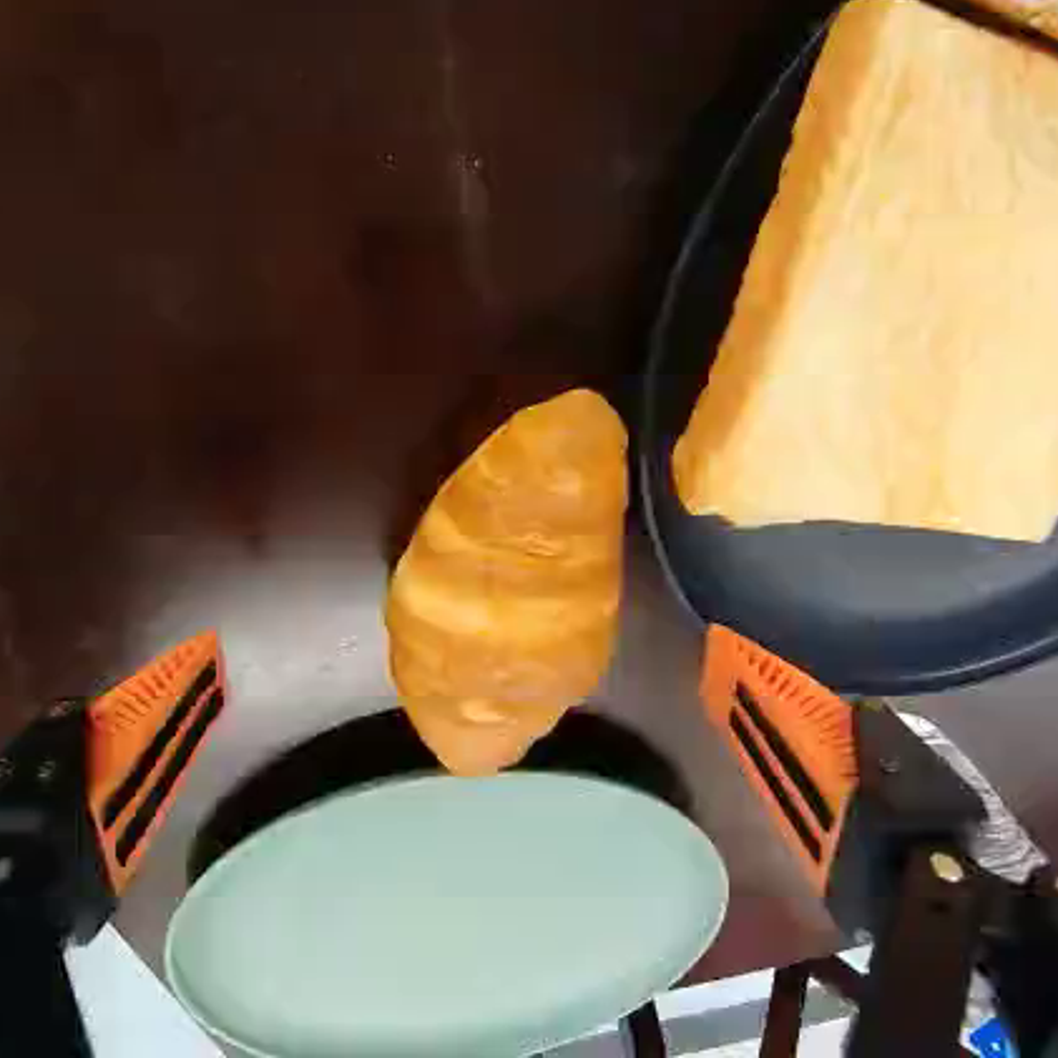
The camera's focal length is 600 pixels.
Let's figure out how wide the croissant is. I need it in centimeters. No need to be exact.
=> About 6 cm.
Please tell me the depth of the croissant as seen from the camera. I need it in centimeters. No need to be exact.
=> The depth is 16 cm.
